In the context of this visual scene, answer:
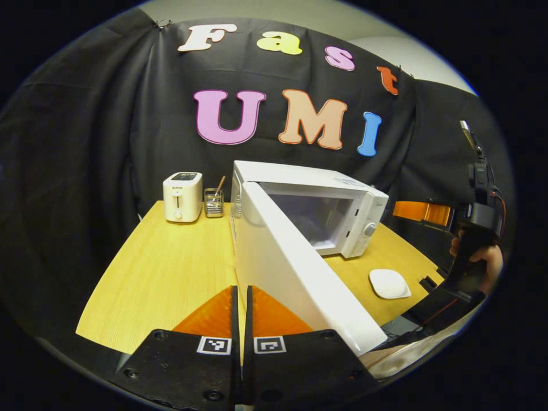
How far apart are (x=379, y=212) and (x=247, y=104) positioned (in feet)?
2.304

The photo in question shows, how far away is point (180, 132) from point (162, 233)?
53.8 cm

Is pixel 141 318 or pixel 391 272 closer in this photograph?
pixel 141 318

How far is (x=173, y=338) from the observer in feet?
0.176

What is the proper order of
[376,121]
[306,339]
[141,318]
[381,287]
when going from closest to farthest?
[306,339] → [141,318] → [381,287] → [376,121]

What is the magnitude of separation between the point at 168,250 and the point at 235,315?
0.429m

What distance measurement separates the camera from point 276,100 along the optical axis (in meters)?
0.696

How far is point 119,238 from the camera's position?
610 mm

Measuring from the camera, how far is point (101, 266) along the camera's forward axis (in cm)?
42.4

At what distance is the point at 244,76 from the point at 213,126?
0.319 metres

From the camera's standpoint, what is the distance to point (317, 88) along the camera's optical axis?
0.692 metres

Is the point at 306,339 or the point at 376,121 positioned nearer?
the point at 306,339

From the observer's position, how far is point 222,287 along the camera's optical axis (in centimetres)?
34.9

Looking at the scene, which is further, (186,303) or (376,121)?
(376,121)

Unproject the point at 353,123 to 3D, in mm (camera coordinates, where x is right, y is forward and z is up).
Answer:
(434, 805, 483)

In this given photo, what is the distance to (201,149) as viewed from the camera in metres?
0.761

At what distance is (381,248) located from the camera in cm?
64.3

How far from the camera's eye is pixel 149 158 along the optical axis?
67.2 centimetres

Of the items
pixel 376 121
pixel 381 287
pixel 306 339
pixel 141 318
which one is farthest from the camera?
pixel 376 121

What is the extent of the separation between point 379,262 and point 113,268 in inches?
31.79

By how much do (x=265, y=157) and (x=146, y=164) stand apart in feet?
1.854

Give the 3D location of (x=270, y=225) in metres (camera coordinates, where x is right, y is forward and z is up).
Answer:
(-0.004, 0.195, -0.025)

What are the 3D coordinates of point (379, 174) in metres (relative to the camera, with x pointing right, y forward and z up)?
(0.649, 0.958, 0.207)
